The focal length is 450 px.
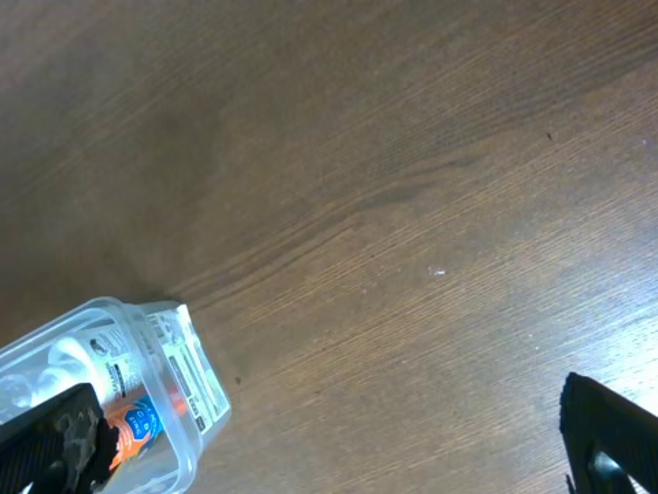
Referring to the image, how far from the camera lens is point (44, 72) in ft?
1.28

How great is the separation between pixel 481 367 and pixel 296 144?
0.721ft

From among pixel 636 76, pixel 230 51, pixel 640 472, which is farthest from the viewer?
pixel 230 51

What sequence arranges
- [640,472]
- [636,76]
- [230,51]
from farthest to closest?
1. [230,51]
2. [636,76]
3. [640,472]

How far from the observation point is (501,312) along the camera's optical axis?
329 mm

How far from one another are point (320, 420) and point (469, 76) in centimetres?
28.6

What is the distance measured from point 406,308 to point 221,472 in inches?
8.11

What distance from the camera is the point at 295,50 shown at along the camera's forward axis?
35.2 centimetres

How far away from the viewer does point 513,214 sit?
0.33 metres

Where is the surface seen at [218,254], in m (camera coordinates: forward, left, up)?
(0.364, 0.091, -0.006)

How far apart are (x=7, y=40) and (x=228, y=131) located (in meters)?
0.24

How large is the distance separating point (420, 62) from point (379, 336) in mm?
210

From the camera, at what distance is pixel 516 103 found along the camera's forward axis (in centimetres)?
32.6

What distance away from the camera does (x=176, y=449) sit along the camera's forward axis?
0.870ft

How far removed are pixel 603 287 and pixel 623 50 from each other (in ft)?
0.55

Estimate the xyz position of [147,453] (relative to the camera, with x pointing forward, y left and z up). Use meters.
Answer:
(0.322, 0.134, -0.152)

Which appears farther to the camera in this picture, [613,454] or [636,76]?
[636,76]

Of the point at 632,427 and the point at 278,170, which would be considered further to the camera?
the point at 278,170

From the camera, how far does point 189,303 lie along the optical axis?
0.37m

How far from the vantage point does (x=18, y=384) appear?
0.23m

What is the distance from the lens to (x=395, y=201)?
0.34m

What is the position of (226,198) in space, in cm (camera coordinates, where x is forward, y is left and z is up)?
(36.2, 8.4, 4.0)
